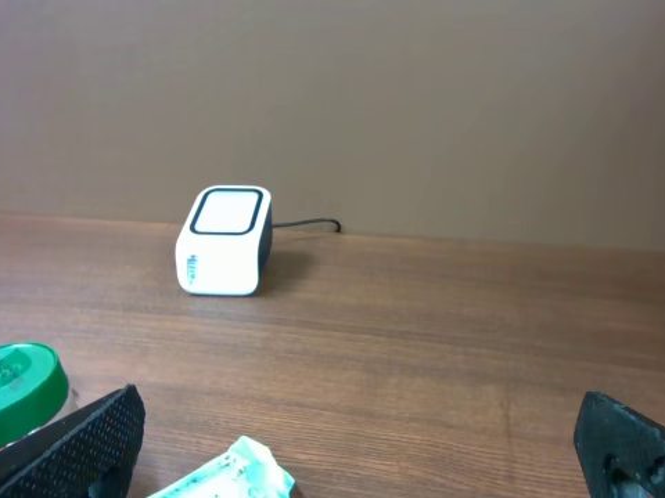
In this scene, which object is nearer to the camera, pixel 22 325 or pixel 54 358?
pixel 54 358

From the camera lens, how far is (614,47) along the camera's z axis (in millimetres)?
491

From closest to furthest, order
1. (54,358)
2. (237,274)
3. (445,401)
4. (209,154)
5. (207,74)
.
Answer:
(54,358) → (445,401) → (237,274) → (207,74) → (209,154)

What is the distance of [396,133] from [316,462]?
16.40 inches

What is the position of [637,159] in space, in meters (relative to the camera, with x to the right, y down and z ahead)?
(0.384, -0.112, 0.537)

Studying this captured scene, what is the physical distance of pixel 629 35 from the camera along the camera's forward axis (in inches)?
19.02

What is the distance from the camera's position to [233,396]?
0.36 m

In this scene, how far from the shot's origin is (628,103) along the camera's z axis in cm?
51.3

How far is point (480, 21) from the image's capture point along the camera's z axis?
0.51m

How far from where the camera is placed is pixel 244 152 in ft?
2.08

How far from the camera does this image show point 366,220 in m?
0.64

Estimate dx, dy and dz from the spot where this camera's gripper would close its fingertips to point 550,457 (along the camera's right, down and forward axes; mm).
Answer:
(145, 110, 206)

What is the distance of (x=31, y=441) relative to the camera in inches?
2.79

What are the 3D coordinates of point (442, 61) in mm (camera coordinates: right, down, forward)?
(134, -227, 534)

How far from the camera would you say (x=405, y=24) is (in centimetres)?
52.5

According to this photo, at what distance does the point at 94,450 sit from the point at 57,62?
702mm

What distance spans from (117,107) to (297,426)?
1.727 ft

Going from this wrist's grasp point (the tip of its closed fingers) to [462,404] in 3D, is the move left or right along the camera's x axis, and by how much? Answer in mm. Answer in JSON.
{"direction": "right", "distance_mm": 96}

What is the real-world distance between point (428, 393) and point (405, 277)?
0.20 meters

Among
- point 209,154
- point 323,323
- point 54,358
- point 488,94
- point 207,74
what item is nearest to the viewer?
point 54,358

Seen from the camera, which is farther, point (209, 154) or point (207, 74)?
point (209, 154)

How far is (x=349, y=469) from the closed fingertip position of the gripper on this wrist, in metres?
0.23

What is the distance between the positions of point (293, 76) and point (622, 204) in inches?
18.12

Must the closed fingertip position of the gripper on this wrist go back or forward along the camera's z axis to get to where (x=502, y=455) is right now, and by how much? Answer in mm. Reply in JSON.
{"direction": "forward", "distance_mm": 209}

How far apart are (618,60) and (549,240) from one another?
0.24 metres

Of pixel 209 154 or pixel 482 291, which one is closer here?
pixel 482 291

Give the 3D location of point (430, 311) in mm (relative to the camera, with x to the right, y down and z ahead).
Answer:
(103, 66, 468)
